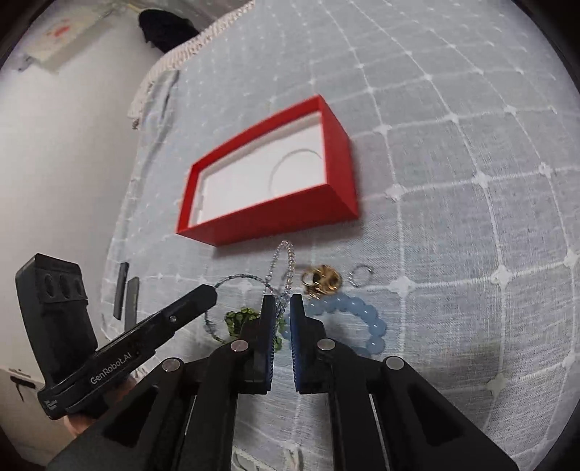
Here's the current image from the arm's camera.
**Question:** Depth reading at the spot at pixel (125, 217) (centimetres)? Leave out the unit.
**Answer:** 61.9

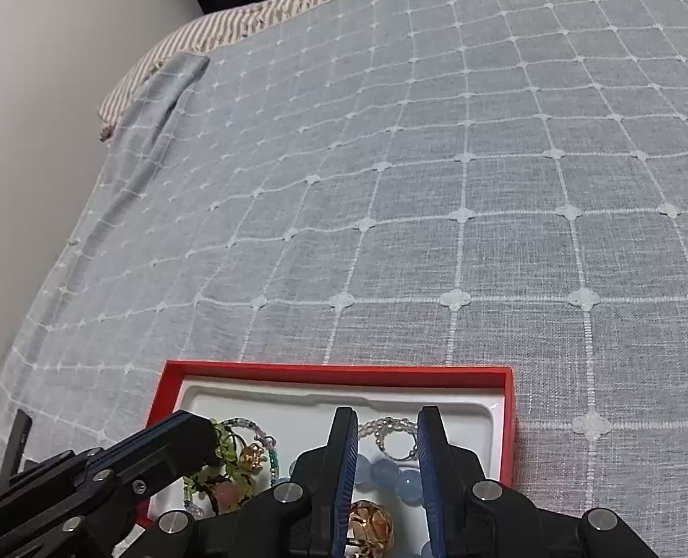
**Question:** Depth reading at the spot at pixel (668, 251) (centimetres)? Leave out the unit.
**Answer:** 16.2

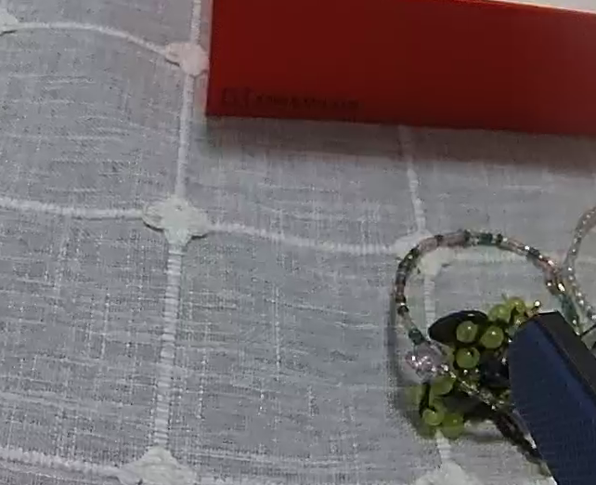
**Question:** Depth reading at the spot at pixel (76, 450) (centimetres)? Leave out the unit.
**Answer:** 15.5

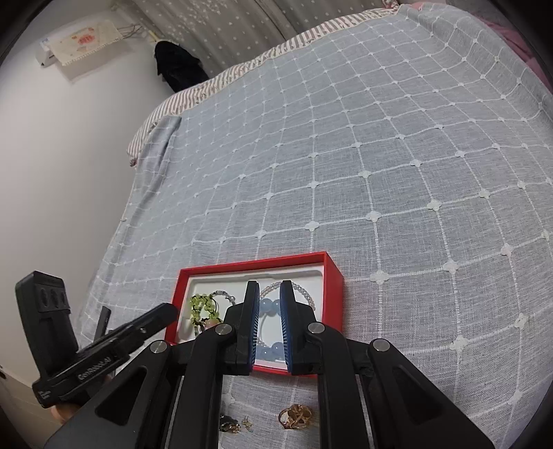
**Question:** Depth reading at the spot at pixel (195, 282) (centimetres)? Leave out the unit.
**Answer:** 24.2

